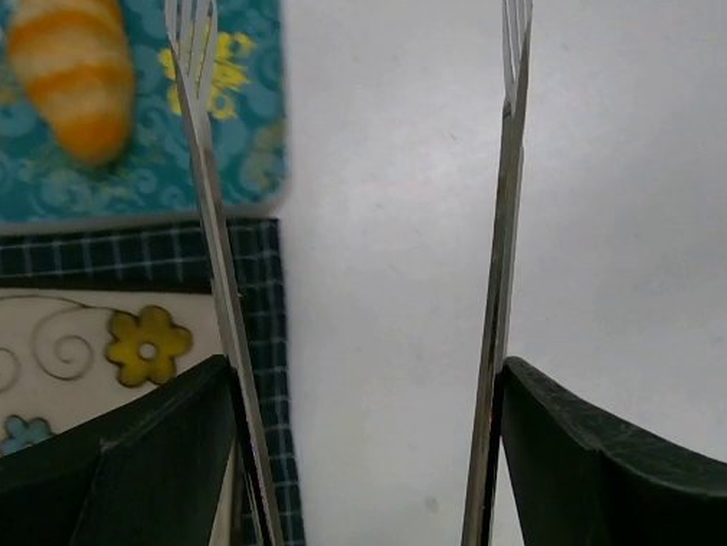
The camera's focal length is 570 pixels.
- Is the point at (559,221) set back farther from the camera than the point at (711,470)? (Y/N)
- Y
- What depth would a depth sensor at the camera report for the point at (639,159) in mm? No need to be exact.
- 325mm
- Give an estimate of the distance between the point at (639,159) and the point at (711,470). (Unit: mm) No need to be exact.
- 293mm
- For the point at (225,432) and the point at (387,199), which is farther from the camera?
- The point at (387,199)
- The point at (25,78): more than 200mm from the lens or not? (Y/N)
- Y
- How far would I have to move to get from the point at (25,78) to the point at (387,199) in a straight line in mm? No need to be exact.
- 206mm
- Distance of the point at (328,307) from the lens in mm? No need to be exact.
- 324mm
